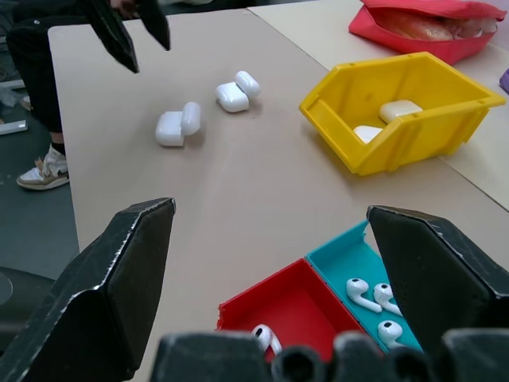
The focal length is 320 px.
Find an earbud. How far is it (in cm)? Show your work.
Pixel: (358, 286)
Opposite edges: (348, 280), (379, 311)
Span in pixels = sqrt((379 - 348)^2 + (311 - 280)^2) = 44 px
Actual span: about 3.2 cm
Distance = focal length * actual span / span in pixels = 320 * 3.2 / 44 = 23.3 cm
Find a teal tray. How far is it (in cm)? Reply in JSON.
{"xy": [345, 259], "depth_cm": 26.7}
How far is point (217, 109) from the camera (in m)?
0.42
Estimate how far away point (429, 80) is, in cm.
40.7
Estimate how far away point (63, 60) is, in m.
0.50
